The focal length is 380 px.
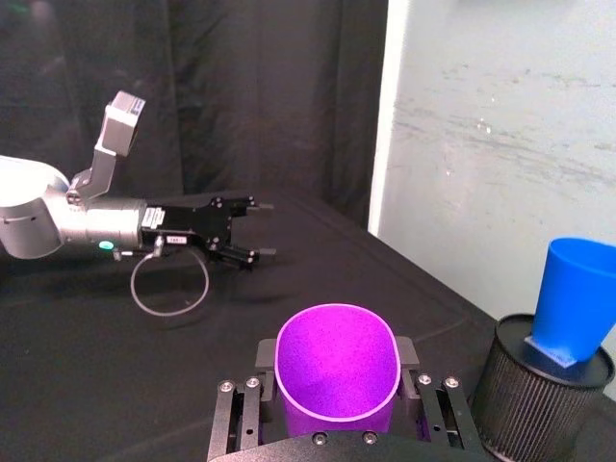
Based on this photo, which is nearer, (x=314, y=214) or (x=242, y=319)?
(x=242, y=319)

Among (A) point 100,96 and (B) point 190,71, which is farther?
(B) point 190,71

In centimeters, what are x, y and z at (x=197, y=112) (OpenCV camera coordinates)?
(-23.4, -25.5, 80.5)

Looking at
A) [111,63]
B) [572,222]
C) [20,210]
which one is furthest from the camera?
[111,63]

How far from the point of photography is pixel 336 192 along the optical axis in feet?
3.442

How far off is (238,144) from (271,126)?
90 mm

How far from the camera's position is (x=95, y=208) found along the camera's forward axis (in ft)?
1.301

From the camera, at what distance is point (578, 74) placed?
0.602m

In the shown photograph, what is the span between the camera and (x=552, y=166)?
0.660m

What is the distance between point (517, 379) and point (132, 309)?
0.421m

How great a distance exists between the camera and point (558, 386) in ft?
0.876

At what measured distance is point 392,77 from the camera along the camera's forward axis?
1.002m

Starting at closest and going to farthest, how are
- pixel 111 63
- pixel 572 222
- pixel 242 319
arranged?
pixel 242 319 < pixel 572 222 < pixel 111 63

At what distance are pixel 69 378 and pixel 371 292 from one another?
1.213ft

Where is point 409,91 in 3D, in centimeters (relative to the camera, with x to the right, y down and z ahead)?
(26.1, -35.8, 96.8)

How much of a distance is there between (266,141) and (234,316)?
53.2 centimetres

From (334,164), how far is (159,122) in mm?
446

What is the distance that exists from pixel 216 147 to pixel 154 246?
0.488 m

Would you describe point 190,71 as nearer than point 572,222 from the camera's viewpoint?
No

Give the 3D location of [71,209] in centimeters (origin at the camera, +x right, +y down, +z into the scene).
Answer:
(-24.6, -2.3, 39.2)

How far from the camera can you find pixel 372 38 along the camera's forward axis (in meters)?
0.916

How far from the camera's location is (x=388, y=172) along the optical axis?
1098 mm

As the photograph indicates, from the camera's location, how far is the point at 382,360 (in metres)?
0.159
